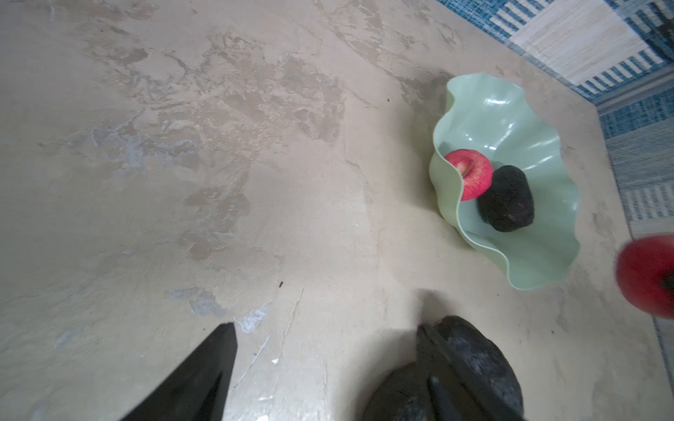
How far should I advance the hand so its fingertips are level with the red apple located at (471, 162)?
6.8 inches
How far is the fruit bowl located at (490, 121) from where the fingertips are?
13.6 inches
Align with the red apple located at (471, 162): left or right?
right
